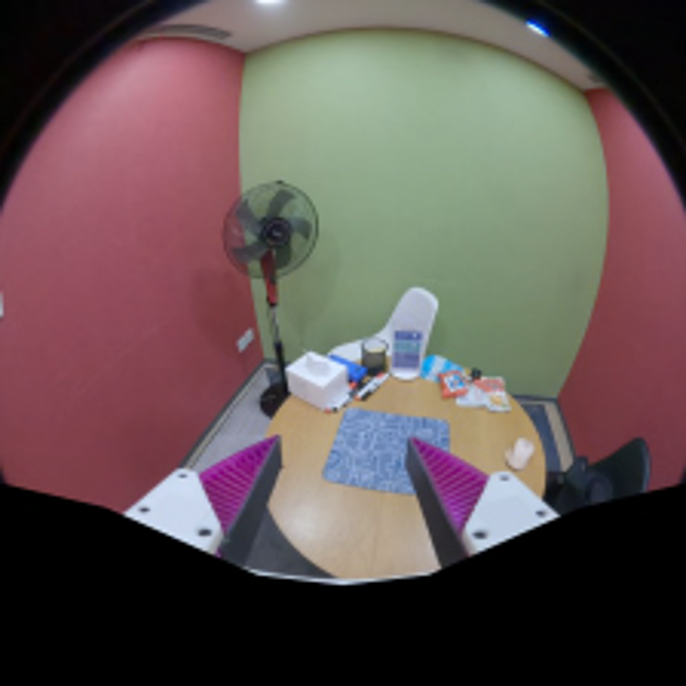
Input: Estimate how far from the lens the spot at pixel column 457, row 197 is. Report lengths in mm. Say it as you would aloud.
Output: one thousand one hundred eighty-seven millimetres
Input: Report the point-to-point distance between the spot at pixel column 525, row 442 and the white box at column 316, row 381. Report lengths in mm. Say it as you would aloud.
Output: six hundred eleven millimetres
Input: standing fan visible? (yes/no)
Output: yes
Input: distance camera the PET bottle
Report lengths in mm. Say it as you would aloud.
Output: not in the image
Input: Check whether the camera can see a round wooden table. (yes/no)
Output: yes
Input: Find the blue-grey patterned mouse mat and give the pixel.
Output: column 381, row 448
